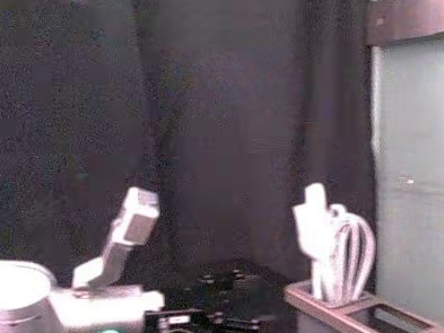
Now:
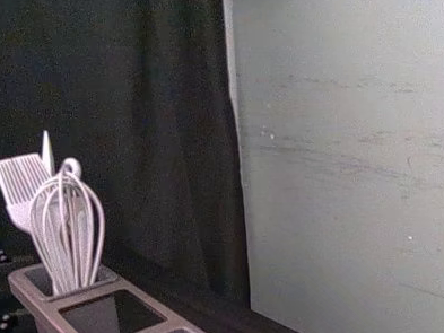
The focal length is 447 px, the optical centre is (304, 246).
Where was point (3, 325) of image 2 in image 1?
[255, 327]
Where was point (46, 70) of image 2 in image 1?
[231, 125]
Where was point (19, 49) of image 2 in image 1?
[214, 109]
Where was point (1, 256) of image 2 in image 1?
[237, 274]
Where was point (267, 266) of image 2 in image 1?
[395, 299]
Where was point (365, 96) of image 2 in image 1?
out of view
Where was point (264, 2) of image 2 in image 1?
[413, 67]
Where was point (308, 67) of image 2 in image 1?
out of view
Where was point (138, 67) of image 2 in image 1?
[299, 121]
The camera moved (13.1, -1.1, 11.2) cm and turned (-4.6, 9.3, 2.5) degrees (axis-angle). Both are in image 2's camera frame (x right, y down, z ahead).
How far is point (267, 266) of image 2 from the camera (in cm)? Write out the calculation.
Same point in image 1: (395, 299)
Lens distortion: small
Without the rotation = (395, 299) rotated by (4.6, -9.3, -2.5) degrees = (322, 260)
Parallax in x = 322 - 267 = 55 px
Pixels from centre = 322 - 304 = 18 px
Depth = (focal length * move right - pixels from centre * move ahead) / parallax = (447 * 13.1 - 18 * 11.2) / 55 = (5855.7 - 201.6) / 55 = 5654.1 / 55 = 102.8 cm
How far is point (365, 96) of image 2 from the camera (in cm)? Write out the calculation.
Same point in image 1: out of view, so can't triangulate
Depth ~ 72.5 cm
